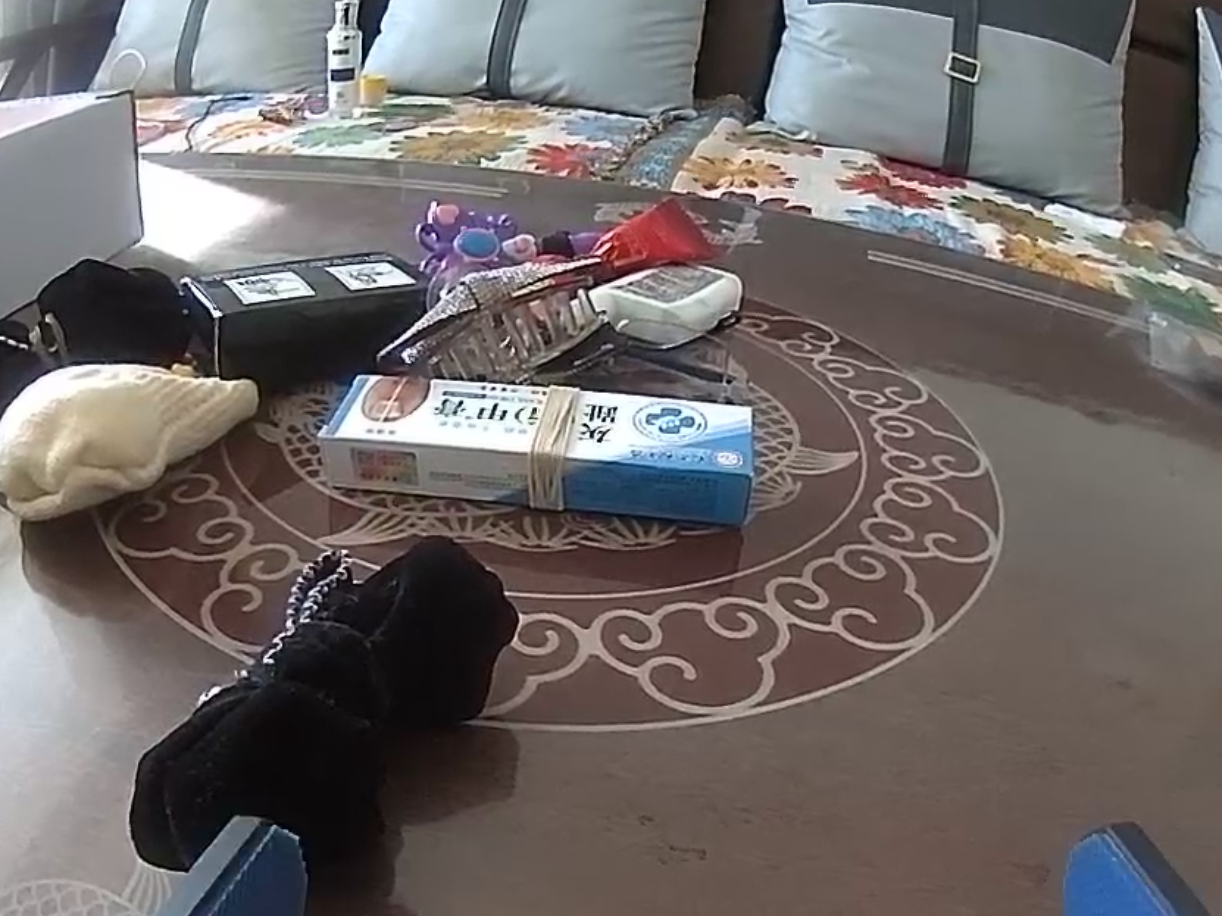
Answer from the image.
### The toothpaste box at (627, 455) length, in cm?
About 14.2cm.

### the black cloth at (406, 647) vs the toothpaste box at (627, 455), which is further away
The toothpaste box.

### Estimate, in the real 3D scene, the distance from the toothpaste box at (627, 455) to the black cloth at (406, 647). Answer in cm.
About 11.4cm.

